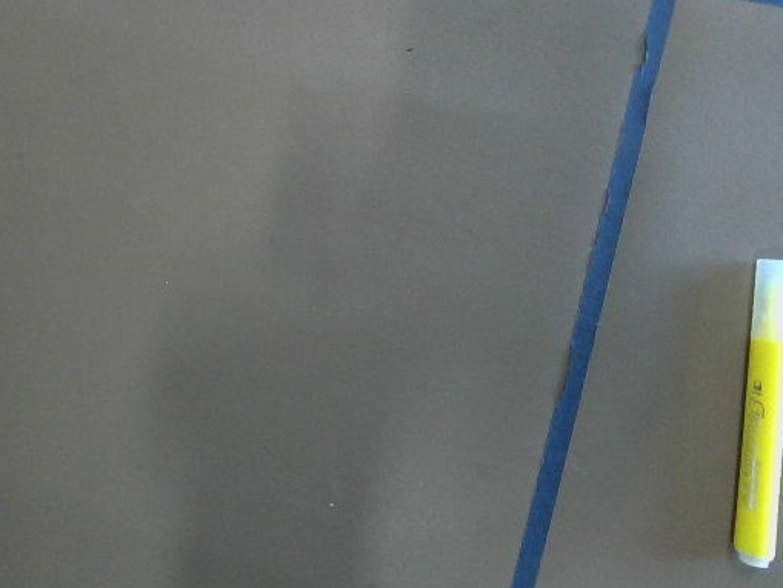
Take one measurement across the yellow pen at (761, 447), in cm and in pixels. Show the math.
Real span ≈ 13.1 cm
Endpoints: (753, 565), (775, 261)
Span in pixels = sqrt((775 - 753)^2 + (565 - 261)^2) = 305 px
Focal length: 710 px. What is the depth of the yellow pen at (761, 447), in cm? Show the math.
Distance from the camera = focal length * real span / span in pixels = 710 * 13.1 / 305 = 30.5 cm
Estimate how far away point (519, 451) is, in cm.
32.6
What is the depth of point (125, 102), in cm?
35.5
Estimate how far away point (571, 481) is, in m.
0.323
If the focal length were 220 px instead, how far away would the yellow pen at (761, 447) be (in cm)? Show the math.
Distance from the camera = focal length * real span / span in pixels = 220 * 13.1 / 305 = 9.4 cm
